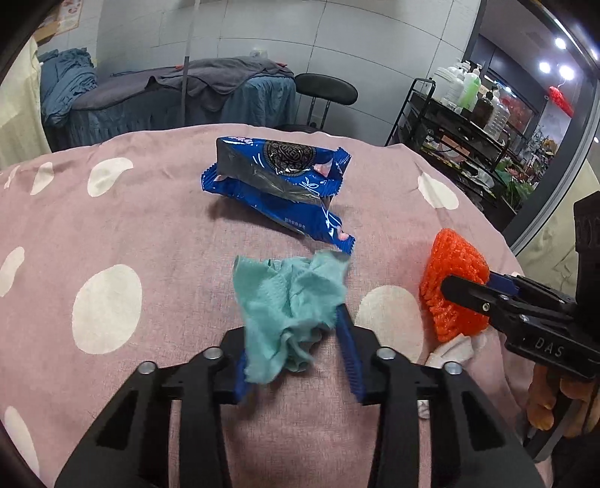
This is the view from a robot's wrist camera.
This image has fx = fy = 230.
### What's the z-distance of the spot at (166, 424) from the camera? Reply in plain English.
Roughly 5.1 cm from the viewpoint.

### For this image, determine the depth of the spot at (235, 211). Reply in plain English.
Maybe 17.0 cm.

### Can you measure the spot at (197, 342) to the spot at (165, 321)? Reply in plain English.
Roughly 2.4 cm in a straight line.

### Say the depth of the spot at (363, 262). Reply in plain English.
Around 16.1 cm.

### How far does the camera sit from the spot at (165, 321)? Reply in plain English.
Somewhere near 11.3 cm.

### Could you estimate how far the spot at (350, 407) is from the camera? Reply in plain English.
That's 10.4 cm.

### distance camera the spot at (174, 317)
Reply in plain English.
11.6 cm or so.

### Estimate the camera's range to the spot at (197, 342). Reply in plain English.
Estimated at 10.9 cm.

